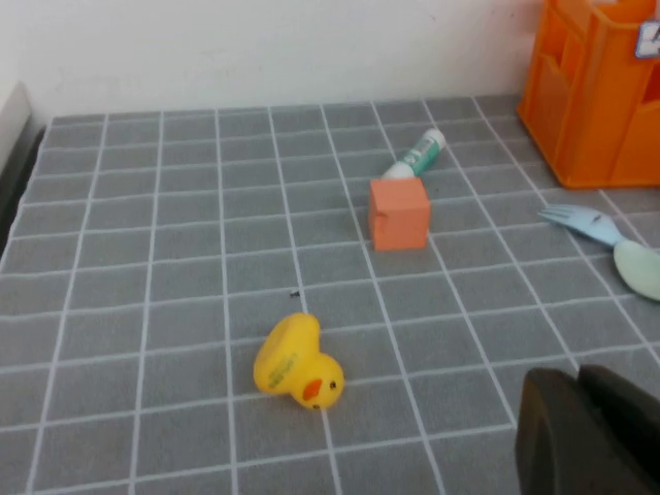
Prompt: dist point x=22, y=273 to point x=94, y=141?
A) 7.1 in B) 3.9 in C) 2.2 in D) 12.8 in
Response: A

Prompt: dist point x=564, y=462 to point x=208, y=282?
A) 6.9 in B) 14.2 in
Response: B

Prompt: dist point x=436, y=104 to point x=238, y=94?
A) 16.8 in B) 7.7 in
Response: B

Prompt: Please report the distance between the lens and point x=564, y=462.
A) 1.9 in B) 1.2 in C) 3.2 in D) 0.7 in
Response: C

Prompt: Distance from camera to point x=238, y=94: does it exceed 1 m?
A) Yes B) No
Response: B

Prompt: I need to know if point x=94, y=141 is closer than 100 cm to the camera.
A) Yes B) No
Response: A

